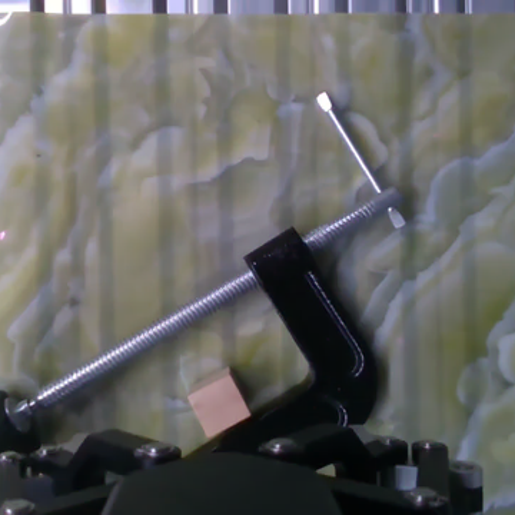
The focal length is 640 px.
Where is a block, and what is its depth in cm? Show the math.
Pixel: (218, 402)
Edge pixels: (196, 414), (239, 391)
Apparent size = √((239 − 196)² + (414 − 391)²) = 49 px
True size ≈ 3.0 cm
Distance from the camera = focal length × true size / apparent size = 640 × 3.0 / 49 = 39.2 cm
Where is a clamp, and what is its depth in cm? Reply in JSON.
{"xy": [321, 322], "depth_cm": 39.1}
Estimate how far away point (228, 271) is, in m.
0.406
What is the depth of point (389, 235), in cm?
40.7
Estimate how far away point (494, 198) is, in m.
0.409
